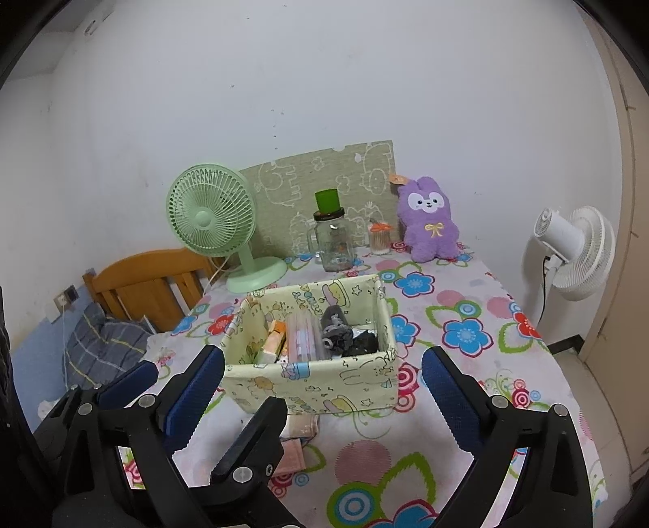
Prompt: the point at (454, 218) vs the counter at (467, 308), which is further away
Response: the point at (454, 218)

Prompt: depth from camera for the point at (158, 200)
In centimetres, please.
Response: 69.0 centimeters

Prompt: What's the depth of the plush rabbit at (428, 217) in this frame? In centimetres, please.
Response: 52.0 centimeters

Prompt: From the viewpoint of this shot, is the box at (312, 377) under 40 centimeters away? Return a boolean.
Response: true

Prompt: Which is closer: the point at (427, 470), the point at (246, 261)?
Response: the point at (427, 470)

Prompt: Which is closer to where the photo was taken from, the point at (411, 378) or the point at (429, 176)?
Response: the point at (411, 378)

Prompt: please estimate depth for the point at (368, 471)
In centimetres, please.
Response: 19.2 centimeters

